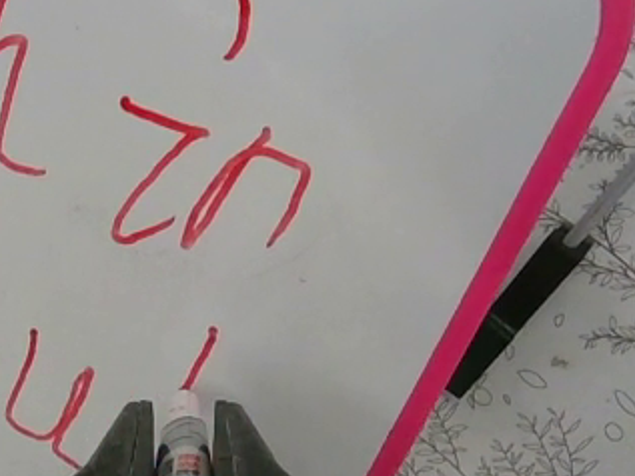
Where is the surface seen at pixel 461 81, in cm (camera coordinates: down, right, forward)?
(-3.0, 2.7, 16.3)

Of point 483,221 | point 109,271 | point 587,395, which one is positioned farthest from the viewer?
point 587,395

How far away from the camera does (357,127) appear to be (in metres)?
0.169

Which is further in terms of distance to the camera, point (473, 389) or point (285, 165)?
point (473, 389)

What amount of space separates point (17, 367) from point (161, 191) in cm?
6.8

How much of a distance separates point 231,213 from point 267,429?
0.054 metres

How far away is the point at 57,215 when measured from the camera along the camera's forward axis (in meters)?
0.190

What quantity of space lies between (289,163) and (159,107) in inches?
1.28

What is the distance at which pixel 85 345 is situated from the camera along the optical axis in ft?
0.646

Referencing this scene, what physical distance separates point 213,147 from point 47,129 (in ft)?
0.140

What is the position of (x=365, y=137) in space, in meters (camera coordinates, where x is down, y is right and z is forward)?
(-0.021, 0.009, 0.170)

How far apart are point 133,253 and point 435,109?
0.252 feet

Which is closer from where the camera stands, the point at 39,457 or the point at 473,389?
the point at 39,457

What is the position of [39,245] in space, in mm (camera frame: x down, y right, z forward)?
(1, -71, 194)

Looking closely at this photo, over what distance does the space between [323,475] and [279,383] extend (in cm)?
2.5

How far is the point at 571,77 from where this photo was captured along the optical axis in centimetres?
15.8

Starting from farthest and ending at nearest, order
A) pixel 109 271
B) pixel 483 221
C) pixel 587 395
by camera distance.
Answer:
pixel 587 395, pixel 109 271, pixel 483 221

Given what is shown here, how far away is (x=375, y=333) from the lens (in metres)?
0.178

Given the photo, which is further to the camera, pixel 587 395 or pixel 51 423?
pixel 587 395

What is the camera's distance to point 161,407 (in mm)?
195

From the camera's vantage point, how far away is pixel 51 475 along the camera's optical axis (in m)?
0.209

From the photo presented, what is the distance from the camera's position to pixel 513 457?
0.286 meters

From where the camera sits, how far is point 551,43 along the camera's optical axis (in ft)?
0.517
